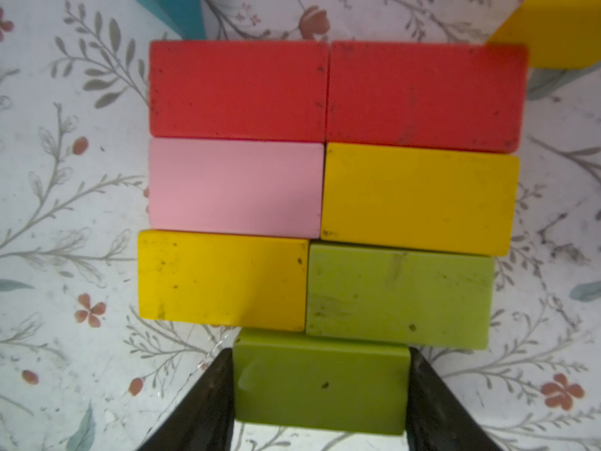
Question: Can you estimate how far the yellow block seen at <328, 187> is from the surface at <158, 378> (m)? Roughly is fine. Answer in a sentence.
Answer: Between the surface at <158, 378> and the yellow block seen at <328, 187>, the distance is 0.11 m.

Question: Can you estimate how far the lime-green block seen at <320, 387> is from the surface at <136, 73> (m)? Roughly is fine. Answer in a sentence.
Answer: Between the surface at <136, 73> and the lime-green block seen at <320, 387>, the distance is 0.13 m.

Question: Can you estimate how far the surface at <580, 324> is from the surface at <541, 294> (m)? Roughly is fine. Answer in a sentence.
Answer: Between the surface at <541, 294> and the surface at <580, 324>, the distance is 0.02 m.

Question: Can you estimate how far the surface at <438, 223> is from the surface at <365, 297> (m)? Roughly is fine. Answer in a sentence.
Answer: Between the surface at <365, 297> and the surface at <438, 223>, the distance is 0.03 m.

